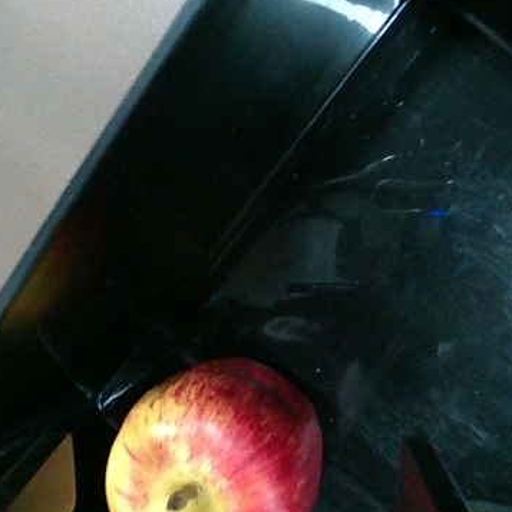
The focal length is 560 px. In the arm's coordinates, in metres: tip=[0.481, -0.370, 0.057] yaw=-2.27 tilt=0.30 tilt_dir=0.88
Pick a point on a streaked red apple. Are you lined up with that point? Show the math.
Streaked red apple: pixel (214, 475)
Spot straight below the gripper: (236, 469)
Offset right in the picture ~ -0.007 m
Offset up in the picture ~ -0.003 m
Picture right, in the arm's axes = (cos(yaw), sin(yaw)) = (cos(-2.27), sin(-2.27)) = (-0.644, -0.765)
Picture up, in the arm's axes = (-sin(yaw), cos(yaw)) = (0.765, -0.644)
Move = offset right * picture right + offset up * picture up = -0.007 * (-0.644, -0.765) + (-0.003) * (0.765, -0.644) = (0.002, 0.007) m
Goal = tip + move = (0.481, -0.370) + (0.002, 0.007) = (0.483, -0.363) m
Length of the move = sqrt(0.002**2 + 0.007**2) = 0.007 m
Lined up (within 0.02 m)? 0.007 < 0.02, so yes
